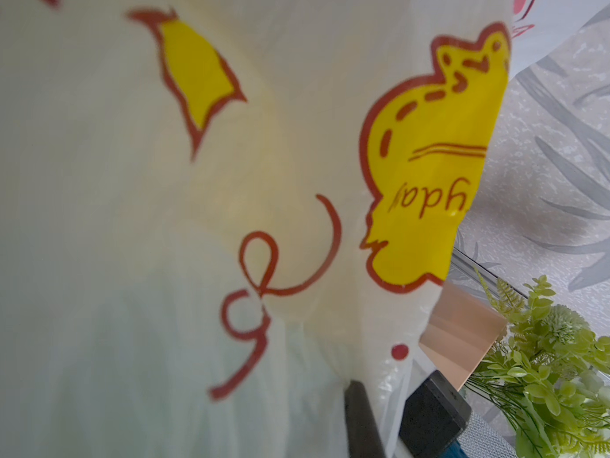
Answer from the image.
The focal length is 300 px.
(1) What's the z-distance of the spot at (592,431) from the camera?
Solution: 28.1 cm
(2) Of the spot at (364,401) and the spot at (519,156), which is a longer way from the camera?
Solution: The spot at (519,156)
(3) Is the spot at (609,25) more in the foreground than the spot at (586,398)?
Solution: Yes
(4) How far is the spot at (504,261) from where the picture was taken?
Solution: 63.4 cm
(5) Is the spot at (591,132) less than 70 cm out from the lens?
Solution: Yes
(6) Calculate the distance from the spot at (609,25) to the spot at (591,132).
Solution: 11.4 cm
